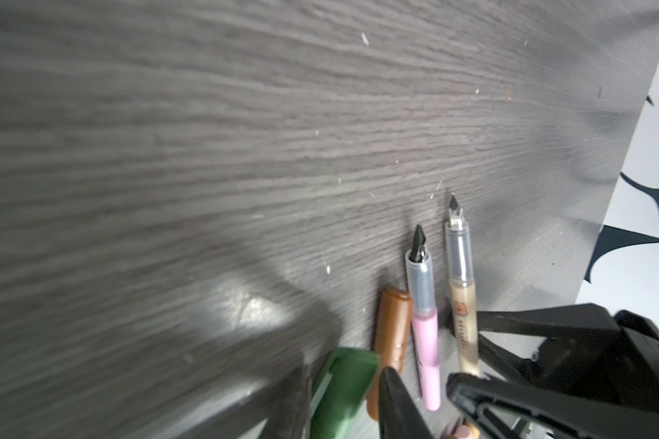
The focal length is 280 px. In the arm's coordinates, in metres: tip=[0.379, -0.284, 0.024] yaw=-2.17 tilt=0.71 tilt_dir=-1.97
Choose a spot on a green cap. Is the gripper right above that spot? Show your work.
Green cap: pixel (339, 393)
Where the gripper would land: (340, 387)
Error right in the image: about -0.001 m
Error up in the image: about 0.000 m
Image right, in the arm's axes = (cos(yaw), sin(yaw)) = (cos(-2.17), sin(-2.17)) = (-0.564, -0.826)
Image up, in the arm's axes = (-sin(yaw), cos(yaw)) = (0.826, -0.564)
Move = error right * image right + error up * image up = -0.001 * (-0.564, -0.826) + 0.000 * (0.826, -0.564) = (0.001, 0.001) m
Target = tip + move = (0.379, -0.284) + (0.001, 0.001) = (0.380, -0.283) m
Length of the move = sqrt(0.001^2 + 0.001^2) = 0.001 m
Lined up (within 0.02 m)? 0.001 < 0.02, so yes
